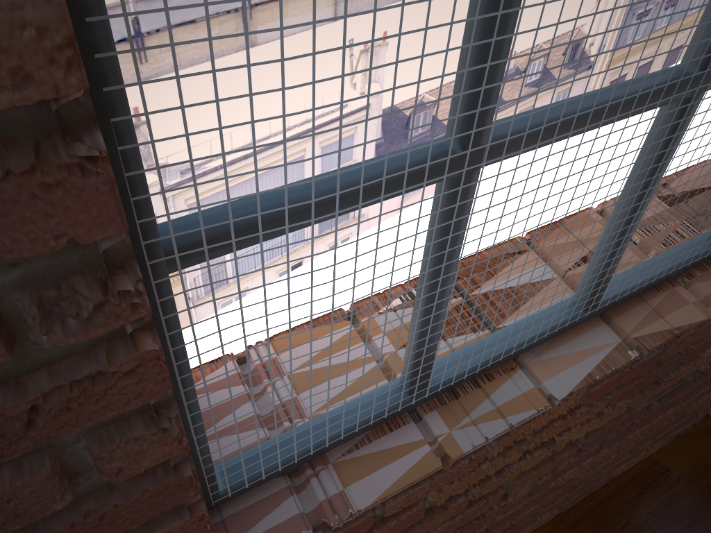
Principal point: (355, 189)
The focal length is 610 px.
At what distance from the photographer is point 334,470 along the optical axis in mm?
734

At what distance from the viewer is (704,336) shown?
100cm

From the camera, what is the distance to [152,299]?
1.44ft

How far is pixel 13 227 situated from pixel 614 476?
1544mm

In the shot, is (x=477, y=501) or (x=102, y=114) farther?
(x=477, y=501)

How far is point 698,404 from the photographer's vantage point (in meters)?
1.39

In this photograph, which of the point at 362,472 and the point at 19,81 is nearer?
the point at 19,81

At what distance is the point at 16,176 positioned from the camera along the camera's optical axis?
0.24 m

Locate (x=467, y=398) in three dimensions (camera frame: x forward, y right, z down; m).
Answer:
(0.81, 0.15, 0.28)

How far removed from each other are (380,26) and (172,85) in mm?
1964

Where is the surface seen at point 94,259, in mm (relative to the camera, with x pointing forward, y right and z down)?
(304, -130, 35)

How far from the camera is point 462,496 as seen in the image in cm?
90

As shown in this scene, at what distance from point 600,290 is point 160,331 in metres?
0.65

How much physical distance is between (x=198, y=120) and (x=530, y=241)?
398cm

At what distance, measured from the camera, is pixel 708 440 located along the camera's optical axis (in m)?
1.52

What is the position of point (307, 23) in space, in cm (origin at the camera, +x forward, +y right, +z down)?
(33, -3, -9)

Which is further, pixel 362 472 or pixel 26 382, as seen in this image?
pixel 362 472

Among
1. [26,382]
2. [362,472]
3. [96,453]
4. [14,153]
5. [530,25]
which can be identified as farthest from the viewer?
[530,25]

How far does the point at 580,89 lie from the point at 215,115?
585 cm

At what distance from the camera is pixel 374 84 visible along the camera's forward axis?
227 inches

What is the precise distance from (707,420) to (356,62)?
4.34 m

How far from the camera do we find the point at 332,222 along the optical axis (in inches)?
259

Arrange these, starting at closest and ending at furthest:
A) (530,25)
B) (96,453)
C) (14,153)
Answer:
(14,153) < (96,453) < (530,25)
